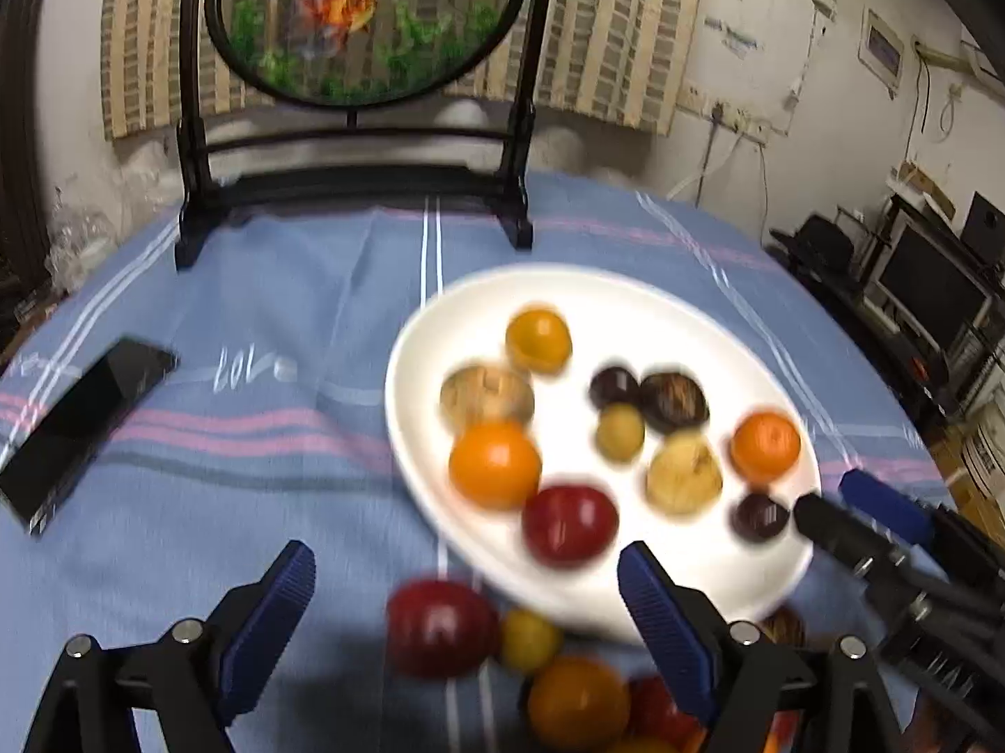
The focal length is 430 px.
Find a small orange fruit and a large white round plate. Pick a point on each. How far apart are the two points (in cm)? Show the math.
Small orange fruit: pixel (493, 461), depth ≈ 16.7 cm
Large white round plate: pixel (617, 317), depth ≈ 28.8 cm
Difference across the image ≈ 13.5 cm
Depth difference = 28.8 - 16.7 = 12.1 cm
Total distance = √(difference across the image² + depth difference²) = √(13.5² + 12.1²) = 18.1 cm
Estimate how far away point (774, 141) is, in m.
0.79
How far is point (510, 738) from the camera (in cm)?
12.8
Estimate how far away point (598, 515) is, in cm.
15.0
